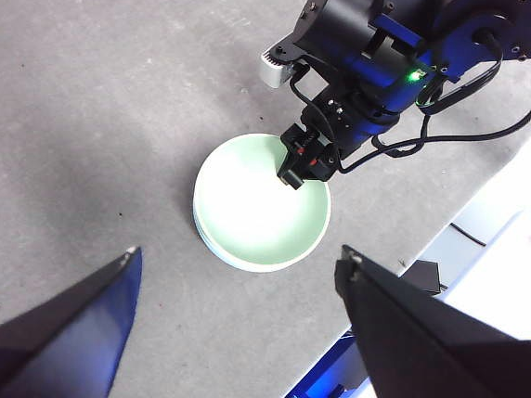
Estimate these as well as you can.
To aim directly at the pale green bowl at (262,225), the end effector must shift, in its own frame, down.
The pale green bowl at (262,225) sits 34.2 centimetres from the gripper's fingertips.
